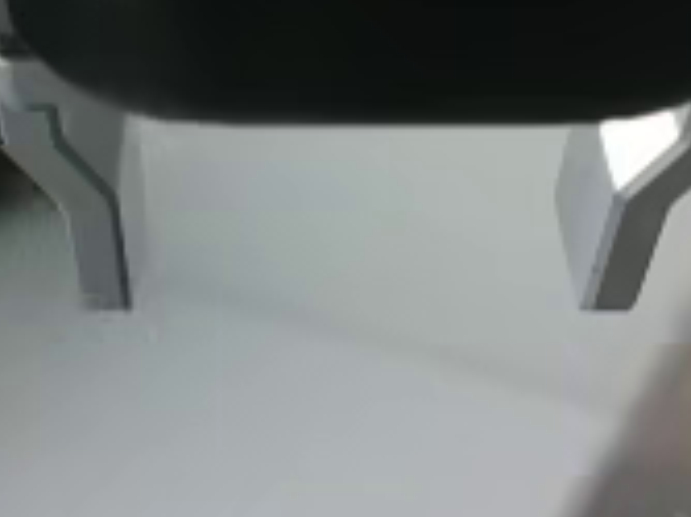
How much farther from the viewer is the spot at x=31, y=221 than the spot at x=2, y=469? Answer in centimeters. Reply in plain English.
Estimated 58 centimetres.

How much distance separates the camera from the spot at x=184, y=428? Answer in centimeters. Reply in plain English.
The depth is 171 centimetres.

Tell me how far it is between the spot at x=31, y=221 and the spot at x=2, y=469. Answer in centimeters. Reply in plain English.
It's about 68 centimetres.

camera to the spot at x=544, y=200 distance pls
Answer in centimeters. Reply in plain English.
Approximately 159 centimetres.

